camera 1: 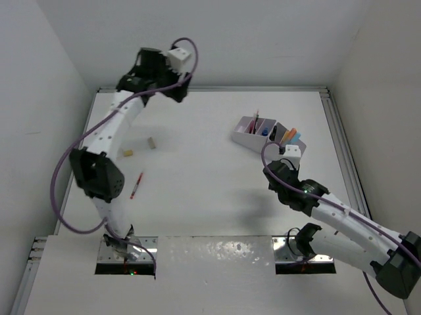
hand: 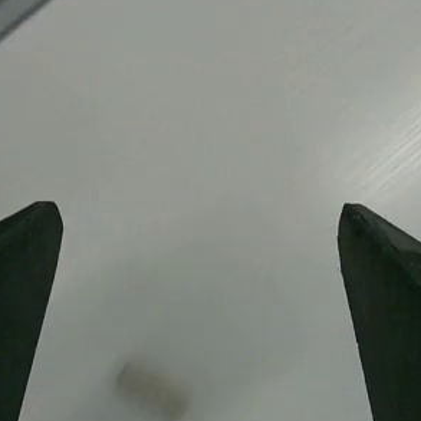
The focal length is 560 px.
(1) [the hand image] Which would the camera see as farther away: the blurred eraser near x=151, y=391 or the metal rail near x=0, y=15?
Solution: the metal rail
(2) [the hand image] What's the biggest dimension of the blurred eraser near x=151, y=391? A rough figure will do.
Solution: around 6cm
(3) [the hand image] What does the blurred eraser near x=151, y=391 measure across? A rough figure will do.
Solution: around 3cm
